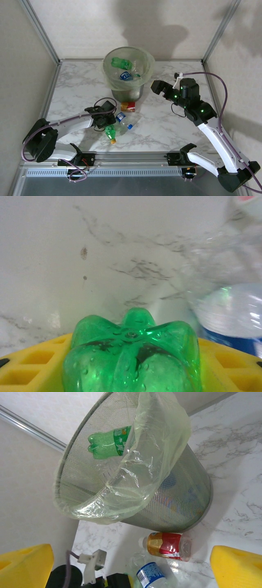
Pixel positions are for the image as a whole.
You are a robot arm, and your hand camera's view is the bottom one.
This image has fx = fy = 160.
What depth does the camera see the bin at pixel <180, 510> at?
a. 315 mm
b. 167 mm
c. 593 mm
a

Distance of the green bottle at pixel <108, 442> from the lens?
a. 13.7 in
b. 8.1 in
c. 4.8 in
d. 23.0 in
a

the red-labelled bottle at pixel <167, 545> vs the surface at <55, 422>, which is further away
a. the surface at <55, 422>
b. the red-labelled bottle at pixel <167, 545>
a

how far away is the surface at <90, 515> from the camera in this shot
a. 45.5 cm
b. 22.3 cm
b

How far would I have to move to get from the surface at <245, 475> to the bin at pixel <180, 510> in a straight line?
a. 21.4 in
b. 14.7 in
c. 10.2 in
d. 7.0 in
d

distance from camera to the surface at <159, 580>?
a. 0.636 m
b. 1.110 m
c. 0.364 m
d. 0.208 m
c

